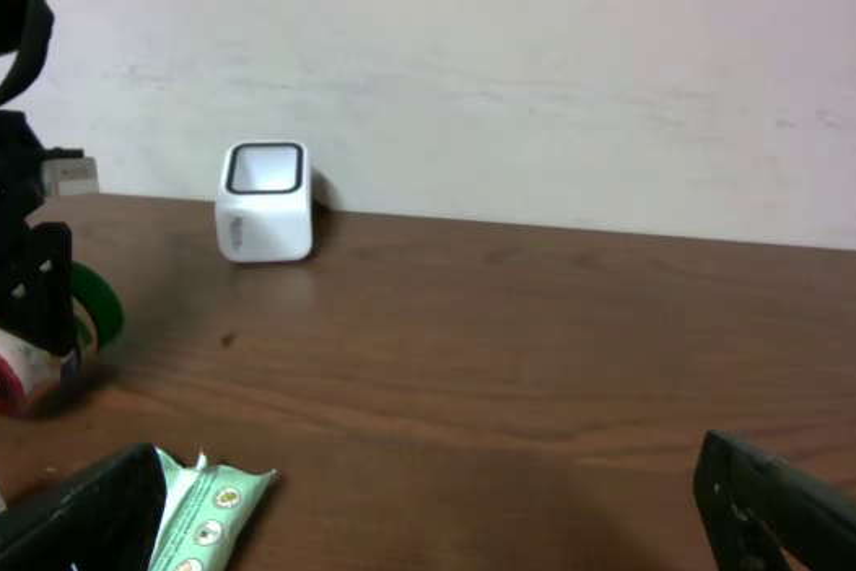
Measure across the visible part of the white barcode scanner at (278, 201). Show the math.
Actual span ~ 8.7 cm
Edge pixels: (217, 201), (311, 201)
Apparent span = 311 - 217 = 94 px
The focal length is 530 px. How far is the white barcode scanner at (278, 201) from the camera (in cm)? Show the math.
Distance = focal length * actual span / apparent span = 530 * 8.7 / 94 = 49.1 cm
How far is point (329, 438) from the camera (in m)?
0.32
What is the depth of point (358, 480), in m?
0.30
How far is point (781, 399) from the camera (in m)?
0.36
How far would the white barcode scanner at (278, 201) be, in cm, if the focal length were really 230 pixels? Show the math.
Distance = focal length * actual span / apparent span = 230 * 8.7 / 94 = 21.3 cm
